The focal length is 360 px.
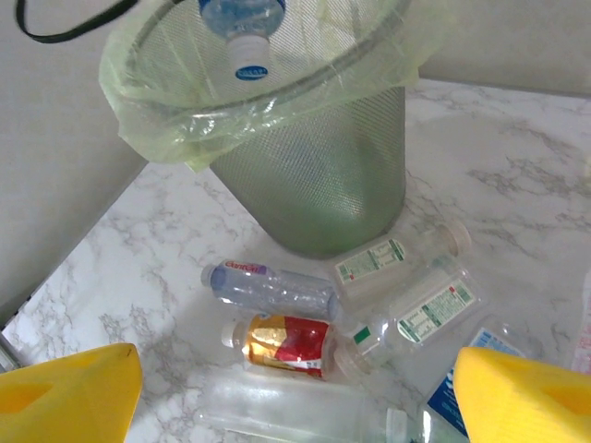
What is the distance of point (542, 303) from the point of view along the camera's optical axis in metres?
0.38

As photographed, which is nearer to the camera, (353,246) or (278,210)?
(278,210)

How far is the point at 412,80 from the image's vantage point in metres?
0.32

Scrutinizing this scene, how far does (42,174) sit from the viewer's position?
0.63m

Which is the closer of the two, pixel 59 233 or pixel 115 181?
pixel 59 233

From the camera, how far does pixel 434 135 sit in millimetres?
540

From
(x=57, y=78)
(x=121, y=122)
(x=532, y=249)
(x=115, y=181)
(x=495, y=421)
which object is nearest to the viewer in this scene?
(x=495, y=421)

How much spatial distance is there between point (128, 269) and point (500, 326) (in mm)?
521

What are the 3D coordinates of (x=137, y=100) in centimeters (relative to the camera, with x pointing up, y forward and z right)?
(9.6, 27.8, -12.2)

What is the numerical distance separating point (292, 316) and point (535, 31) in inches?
19.49

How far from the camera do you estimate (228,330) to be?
1.395 feet

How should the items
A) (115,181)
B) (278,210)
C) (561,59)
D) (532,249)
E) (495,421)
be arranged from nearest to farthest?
(495,421) → (278,210) → (532,249) → (561,59) → (115,181)

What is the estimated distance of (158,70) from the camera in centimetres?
36.8

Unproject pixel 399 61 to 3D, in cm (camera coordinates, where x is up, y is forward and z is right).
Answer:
(12.1, 26.8, 7.7)

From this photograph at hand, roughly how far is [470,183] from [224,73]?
348 millimetres

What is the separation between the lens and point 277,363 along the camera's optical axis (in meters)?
0.38

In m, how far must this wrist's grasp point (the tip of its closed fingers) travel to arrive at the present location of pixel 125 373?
0.04

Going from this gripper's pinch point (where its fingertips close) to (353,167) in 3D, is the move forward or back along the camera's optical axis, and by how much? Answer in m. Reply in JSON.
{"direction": "forward", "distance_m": 0.242}

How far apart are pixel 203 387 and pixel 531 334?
372mm

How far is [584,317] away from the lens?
33.0 cm

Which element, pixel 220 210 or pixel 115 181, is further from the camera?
pixel 115 181

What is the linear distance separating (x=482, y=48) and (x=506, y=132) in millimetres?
140

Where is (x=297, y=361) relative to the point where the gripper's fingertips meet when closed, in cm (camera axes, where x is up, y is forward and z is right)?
(-10.4, 27.8, 0.2)

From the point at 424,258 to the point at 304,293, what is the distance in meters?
0.14

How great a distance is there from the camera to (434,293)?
0.34 metres

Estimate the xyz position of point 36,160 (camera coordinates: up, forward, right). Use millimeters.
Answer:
(110, 616, -443)

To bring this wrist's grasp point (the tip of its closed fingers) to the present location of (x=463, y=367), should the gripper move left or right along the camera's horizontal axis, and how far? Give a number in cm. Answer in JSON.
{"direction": "right", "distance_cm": 4.1}
